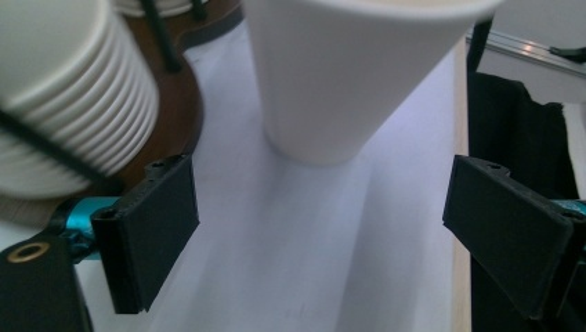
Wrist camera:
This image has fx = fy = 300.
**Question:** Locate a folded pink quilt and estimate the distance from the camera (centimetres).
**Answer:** not in the image

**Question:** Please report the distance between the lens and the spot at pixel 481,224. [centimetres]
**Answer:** 8.4

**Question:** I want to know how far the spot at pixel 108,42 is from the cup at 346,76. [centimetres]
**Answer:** 7.7

